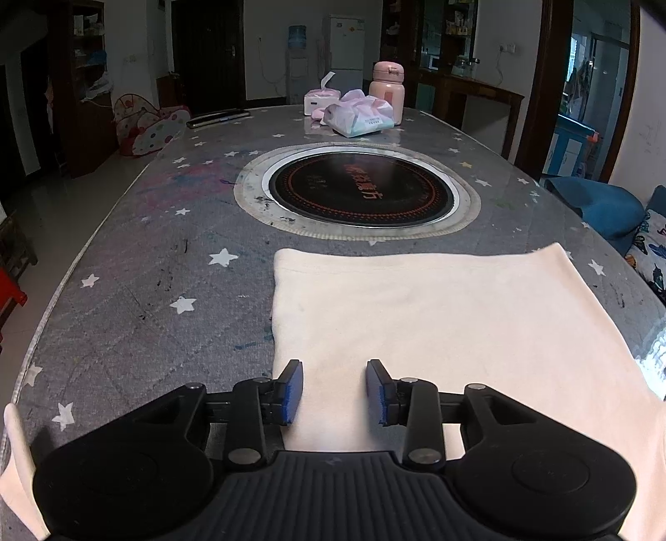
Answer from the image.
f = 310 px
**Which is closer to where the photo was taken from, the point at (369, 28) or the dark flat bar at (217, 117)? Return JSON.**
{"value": "dark flat bar at (217, 117)"}

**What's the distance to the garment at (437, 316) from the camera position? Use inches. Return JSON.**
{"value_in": 7.9}

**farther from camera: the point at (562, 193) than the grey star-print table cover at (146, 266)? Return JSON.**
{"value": true}

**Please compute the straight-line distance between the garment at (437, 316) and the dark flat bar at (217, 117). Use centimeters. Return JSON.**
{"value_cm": 76.8}

